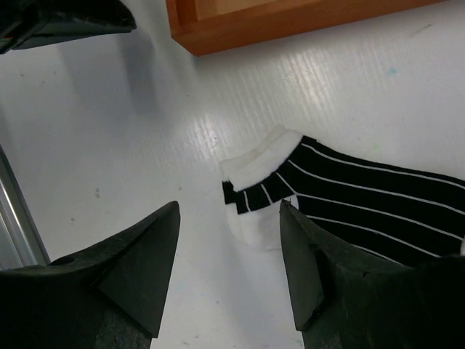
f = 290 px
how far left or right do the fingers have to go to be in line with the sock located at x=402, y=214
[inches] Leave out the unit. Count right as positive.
4.9

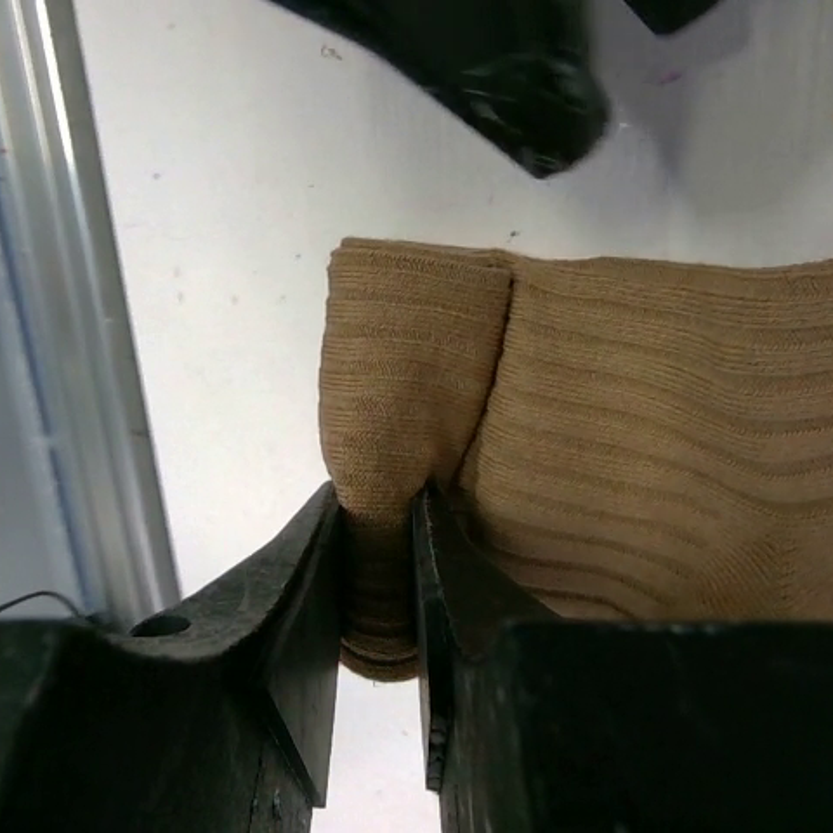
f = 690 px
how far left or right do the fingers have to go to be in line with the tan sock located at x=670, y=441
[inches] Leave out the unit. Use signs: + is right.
2.0

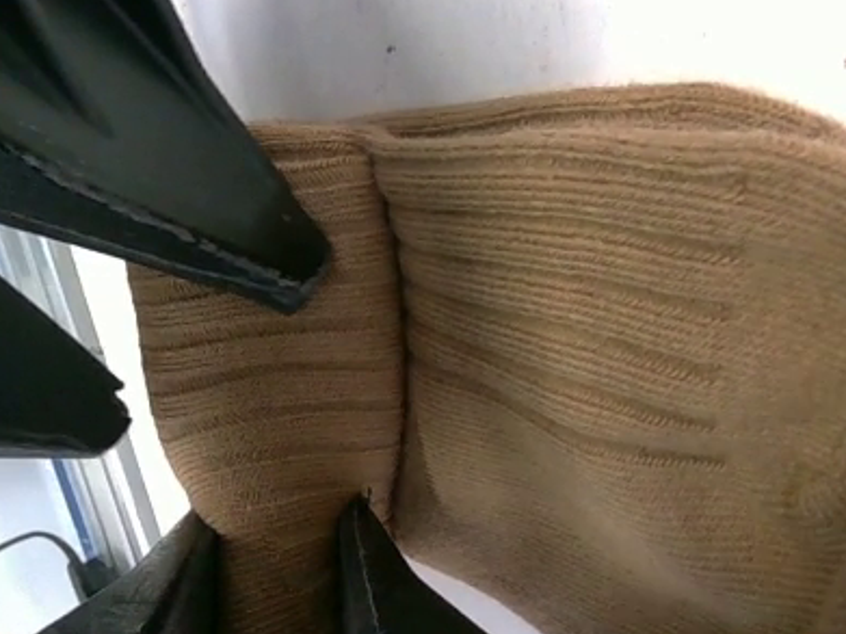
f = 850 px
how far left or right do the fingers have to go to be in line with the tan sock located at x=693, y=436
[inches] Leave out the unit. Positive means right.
1.8

